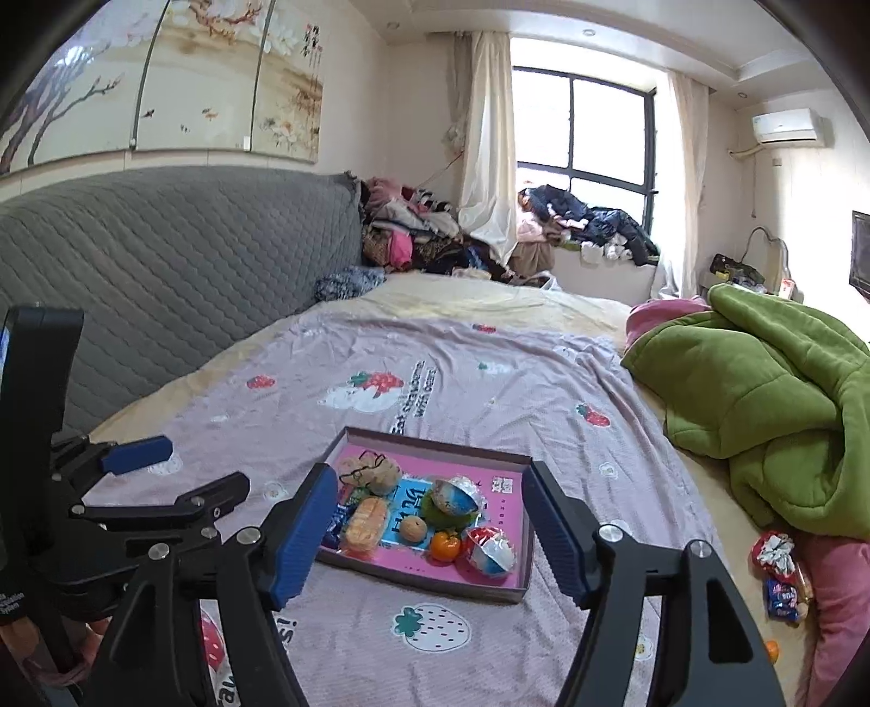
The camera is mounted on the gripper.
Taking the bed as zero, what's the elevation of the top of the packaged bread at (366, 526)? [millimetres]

Around 19 mm.

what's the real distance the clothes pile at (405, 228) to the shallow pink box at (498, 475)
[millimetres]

Around 1760 mm.

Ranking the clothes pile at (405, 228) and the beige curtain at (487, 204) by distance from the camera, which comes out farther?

The beige curtain.

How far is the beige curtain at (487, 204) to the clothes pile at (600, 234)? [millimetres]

Around 1034 mm.

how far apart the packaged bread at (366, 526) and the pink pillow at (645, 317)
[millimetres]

Around 819 mm.

